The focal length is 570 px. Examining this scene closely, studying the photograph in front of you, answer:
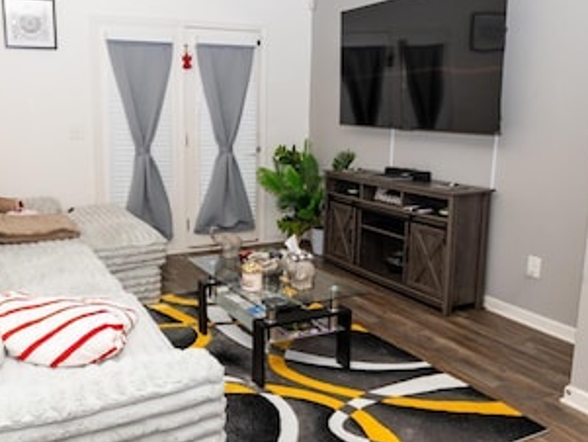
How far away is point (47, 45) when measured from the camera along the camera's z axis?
160 inches

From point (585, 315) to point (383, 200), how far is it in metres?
1.66

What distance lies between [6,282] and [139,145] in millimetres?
2065

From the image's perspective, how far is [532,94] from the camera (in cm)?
348

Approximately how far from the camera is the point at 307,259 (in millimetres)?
3019

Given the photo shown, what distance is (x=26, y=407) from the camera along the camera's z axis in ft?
4.22

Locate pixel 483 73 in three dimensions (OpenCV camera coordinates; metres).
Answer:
(1.10, -0.88, 3.54)

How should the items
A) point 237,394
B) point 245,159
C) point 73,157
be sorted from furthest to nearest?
point 245,159, point 73,157, point 237,394

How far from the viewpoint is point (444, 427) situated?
2.47m

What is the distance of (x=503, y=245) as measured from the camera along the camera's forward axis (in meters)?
3.77

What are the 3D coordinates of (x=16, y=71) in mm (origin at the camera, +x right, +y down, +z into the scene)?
(-2063, -1111, 3992)

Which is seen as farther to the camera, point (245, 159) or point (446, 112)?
point (245, 159)

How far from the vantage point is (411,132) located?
4265 millimetres

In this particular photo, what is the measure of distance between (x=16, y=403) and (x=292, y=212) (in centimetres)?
400

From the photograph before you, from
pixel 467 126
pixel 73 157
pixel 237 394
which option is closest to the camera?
pixel 237 394

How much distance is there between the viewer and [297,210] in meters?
5.02

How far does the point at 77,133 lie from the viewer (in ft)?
14.1

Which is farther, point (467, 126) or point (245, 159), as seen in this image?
point (245, 159)

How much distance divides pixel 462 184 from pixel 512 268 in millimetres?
616

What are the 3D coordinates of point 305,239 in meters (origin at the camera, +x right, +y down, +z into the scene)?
(0.08, 0.16, 5.21)

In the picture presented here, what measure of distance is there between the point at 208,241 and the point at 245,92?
1357 mm

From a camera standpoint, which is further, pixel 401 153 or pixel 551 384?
pixel 401 153

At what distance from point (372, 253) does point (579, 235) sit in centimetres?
139
